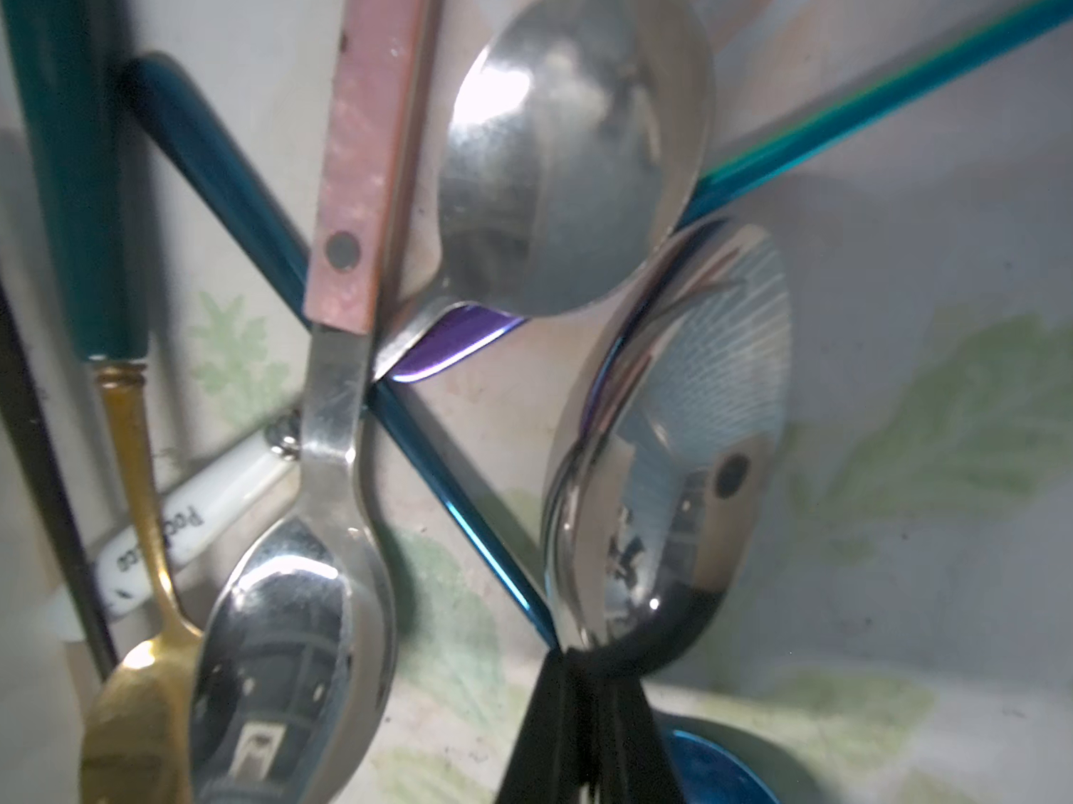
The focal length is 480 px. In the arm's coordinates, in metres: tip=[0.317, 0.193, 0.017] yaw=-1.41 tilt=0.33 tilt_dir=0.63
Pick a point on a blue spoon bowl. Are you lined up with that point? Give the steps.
Blue spoon bowl: at (713, 763)
Spot straight below the gripper: (581, 641)
Gap right in the picture ≈ 0.027 m
Gap up in the picture ≈ -0.021 m
Picture right, in the arm's axes = (cos(yaw), sin(yaw)) = (cos(-1.41), sin(-1.41)) = (0.160, -0.987)
Picture up, in the arm's axes = (-sin(yaw), cos(yaw)) = (0.987, 0.160)
Move = gap right * picture right + gap up * picture up = 0.027 * (0.160, -0.987) + (-0.021) * (0.987, 0.160) = (-0.016, -0.030) m
Target = tip + move = (0.317, 0.193) + (-0.016, -0.030) = (0.301, 0.163) m
Distance to move = sqrt((-0.016)^2 + (-0.030)^2) = 0.034 m
Lined up (within 0.02 m)? 0.034 >= 0.02, so no
